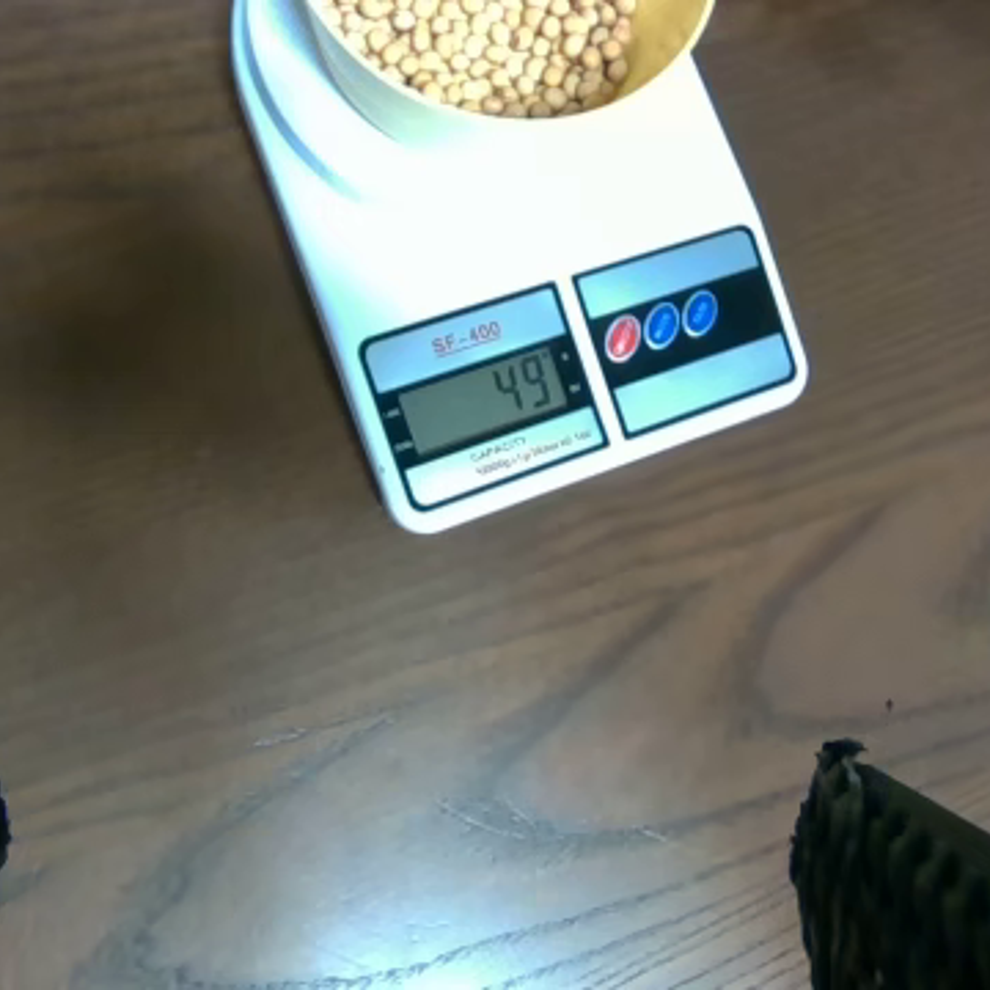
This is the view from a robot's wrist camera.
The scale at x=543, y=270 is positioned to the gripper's right.
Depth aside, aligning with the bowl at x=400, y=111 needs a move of 0.3 cm to the left and 6.0 cm up.
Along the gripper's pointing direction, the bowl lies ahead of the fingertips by 18.3 cm.
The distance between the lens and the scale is 28.2 cm.
